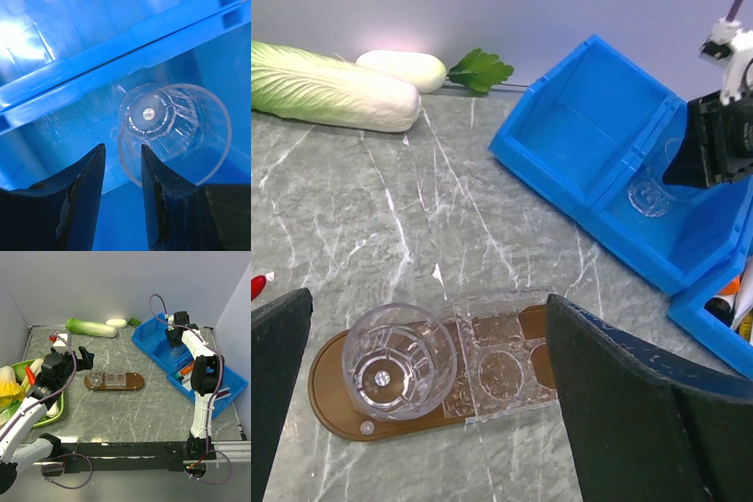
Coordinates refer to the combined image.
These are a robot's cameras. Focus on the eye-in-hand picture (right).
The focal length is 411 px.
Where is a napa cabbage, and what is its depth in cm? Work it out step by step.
Pixel: (265, 72)
Edges: (269, 113), (287, 46)
Size in the image = √((287 − 269)² + (113 − 46)²) = 69 px
Physical size ≈ 7.7 cm
Depth = focal length × physical size ÷ size in the image = 411 × 7.7 ÷ 69 = 45.9 cm
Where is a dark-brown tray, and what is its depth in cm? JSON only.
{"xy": [331, 389], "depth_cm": 35.5}
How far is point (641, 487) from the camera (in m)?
0.08
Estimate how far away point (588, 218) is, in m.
0.52
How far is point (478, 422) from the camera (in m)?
0.40
